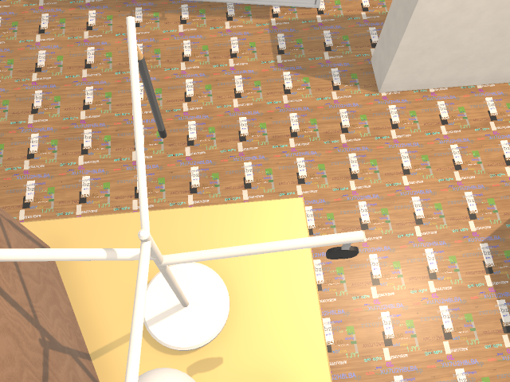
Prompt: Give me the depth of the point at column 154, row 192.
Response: 61.9 inches

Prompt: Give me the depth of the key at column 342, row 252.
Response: 16.9 inches

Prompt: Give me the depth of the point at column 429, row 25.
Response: 56.8 inches

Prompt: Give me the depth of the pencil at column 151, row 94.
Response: 16.3 inches

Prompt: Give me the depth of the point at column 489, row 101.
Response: 68.4 inches

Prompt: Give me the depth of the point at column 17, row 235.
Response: 20.0 inches

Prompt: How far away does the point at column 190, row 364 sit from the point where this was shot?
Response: 22.5 inches

